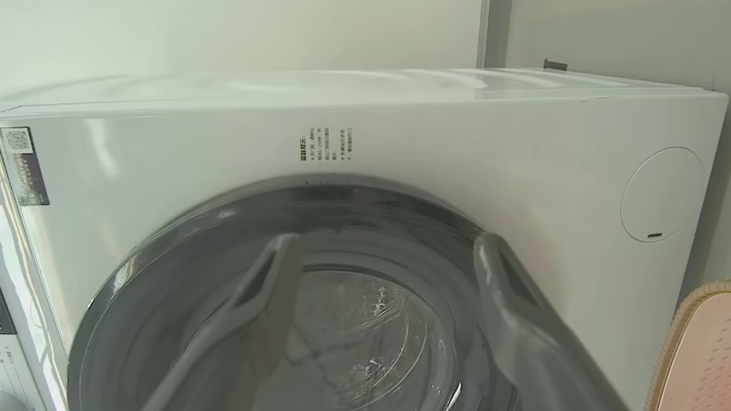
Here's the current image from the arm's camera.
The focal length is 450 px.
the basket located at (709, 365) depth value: 0.391 meters
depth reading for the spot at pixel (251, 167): 0.424 meters
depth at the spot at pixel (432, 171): 0.441 meters
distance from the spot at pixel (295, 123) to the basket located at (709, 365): 0.462 meters
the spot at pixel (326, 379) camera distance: 0.561 meters
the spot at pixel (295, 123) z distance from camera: 0.418 meters
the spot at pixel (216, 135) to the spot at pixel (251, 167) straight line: 0.040 meters
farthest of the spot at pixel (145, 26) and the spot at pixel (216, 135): The spot at pixel (145, 26)
